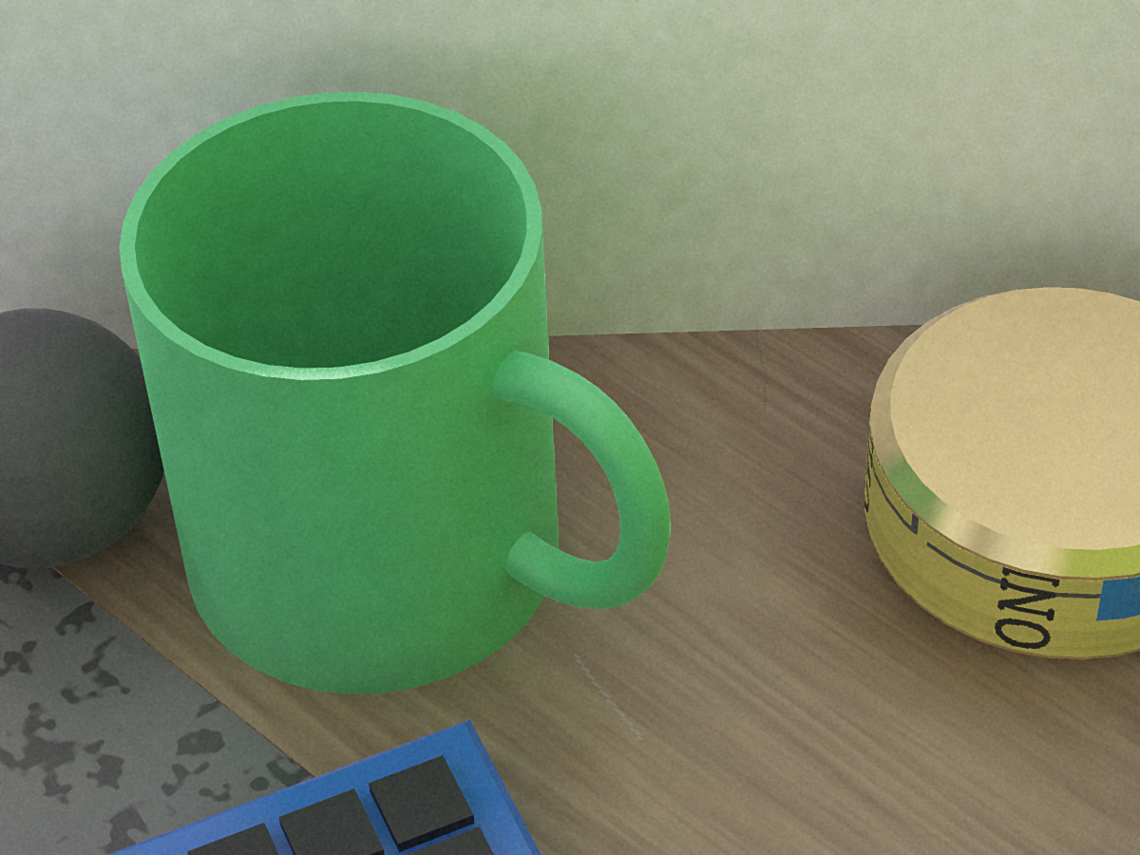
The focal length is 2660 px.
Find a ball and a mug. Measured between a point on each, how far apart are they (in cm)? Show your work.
Ball: at (70, 439), depth: about 55.5 cm
Mug: at (384, 460), depth: about 51.4 cm
Offset across the image: about 6.8 cm
Depth offset = 55.5 - 51.4 = 4.1 cm
Distance = sqrt(offset across the image^2 + depth offset^2) = sqrt(6.8^2 + 4.1^2) = 7.9 cm
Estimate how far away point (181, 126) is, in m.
0.59
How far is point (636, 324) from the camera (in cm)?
63.5
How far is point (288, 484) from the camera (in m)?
0.52
